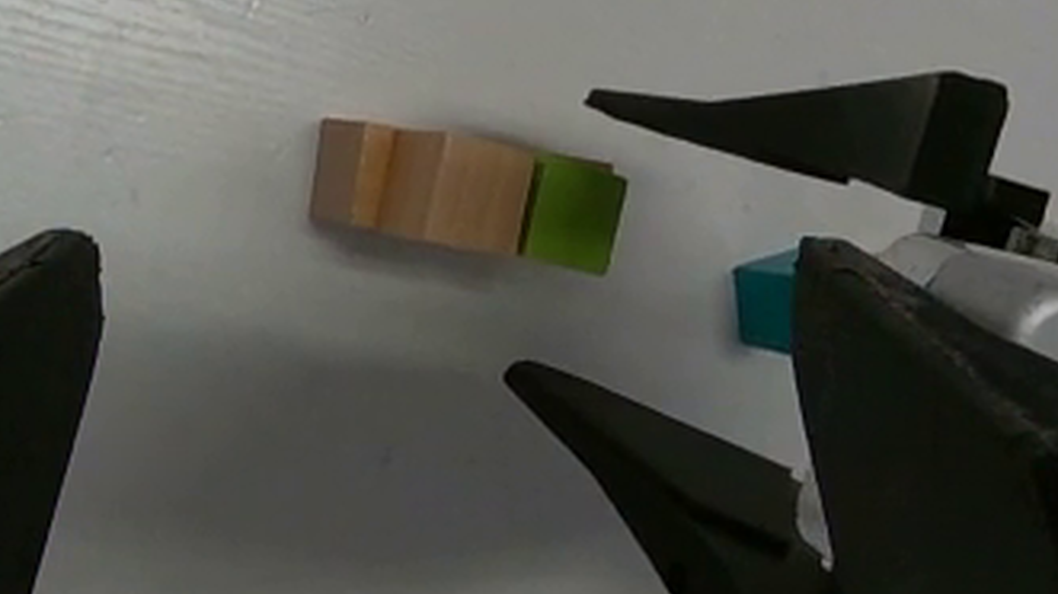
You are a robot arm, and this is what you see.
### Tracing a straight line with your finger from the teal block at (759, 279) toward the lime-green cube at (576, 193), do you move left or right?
left

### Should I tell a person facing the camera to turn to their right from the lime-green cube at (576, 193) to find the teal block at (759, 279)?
no

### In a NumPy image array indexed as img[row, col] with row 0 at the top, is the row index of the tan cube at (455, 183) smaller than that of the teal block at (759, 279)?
yes

